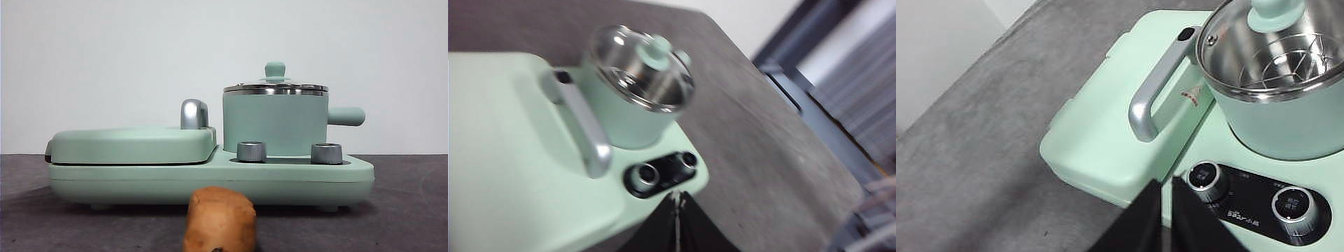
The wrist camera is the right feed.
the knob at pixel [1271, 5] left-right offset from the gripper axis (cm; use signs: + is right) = 8.6
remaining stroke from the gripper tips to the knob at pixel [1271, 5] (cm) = 26.2
